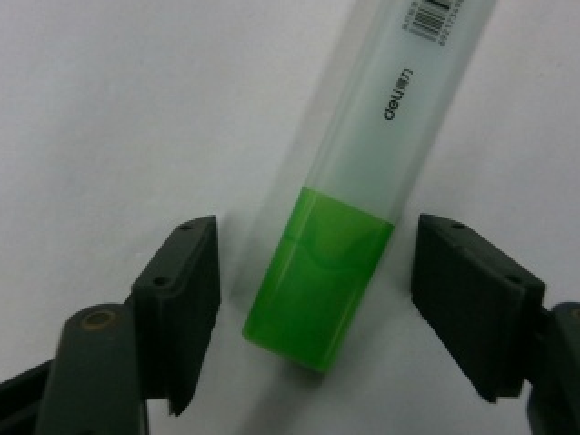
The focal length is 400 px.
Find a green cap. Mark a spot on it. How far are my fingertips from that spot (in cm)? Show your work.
Where the fingertips would meet: at (318, 243), depth ≈ 11.4 cm
Green cap: at (319, 272), depth ≈ 9.6 cm
Forward = object depth − fingertip depth = 9.6 − 11.4 = -1.8 cm
Right of the fingertips ≈ -0.1 cm
Down from the fingertips ≈ 0.6 cm
Straight-line distance = √(forward² + right² + down²) = √((-1.8)² + (-0.1)² + 0.6²) = 1.9 cm
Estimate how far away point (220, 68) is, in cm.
10.8
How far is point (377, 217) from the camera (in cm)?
9.6
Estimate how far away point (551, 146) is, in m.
0.104
